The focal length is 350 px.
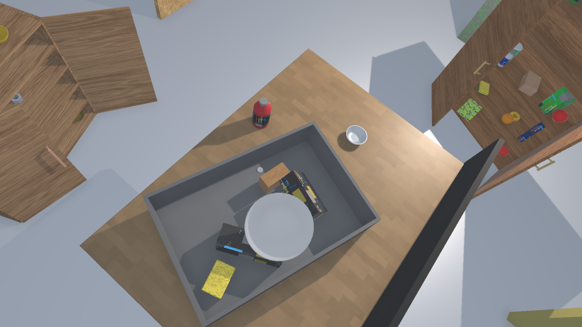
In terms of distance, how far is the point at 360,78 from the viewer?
99.50 inches

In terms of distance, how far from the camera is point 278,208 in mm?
1055

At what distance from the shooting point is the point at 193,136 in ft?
6.94

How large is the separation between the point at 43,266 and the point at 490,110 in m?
2.69

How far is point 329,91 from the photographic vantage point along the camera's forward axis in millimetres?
1438

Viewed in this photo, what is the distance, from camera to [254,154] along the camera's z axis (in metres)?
1.17

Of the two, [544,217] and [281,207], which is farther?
[544,217]

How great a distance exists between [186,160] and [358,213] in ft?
2.02

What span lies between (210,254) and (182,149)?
111.4cm

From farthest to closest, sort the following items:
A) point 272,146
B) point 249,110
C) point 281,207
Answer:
point 249,110, point 272,146, point 281,207

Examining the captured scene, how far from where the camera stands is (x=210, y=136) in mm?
1263

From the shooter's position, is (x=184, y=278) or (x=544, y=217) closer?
(x=184, y=278)

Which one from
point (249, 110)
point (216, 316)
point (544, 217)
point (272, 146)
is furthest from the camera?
point (544, 217)

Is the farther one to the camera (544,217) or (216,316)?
(544,217)

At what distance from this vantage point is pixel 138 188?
1.93 m

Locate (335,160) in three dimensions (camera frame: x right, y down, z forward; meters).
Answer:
(0.149, -0.010, 1.183)

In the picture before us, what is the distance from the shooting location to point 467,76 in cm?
213.0

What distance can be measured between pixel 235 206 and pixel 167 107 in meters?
1.26

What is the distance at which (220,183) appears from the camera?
46.86 inches

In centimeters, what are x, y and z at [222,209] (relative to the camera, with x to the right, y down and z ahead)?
(-22.4, 15.2, 115.4)

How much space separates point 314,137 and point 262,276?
50.1 cm

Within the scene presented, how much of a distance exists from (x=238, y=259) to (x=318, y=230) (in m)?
0.28

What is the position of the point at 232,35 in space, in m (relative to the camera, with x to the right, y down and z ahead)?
(-0.417, -0.910, 2.501)
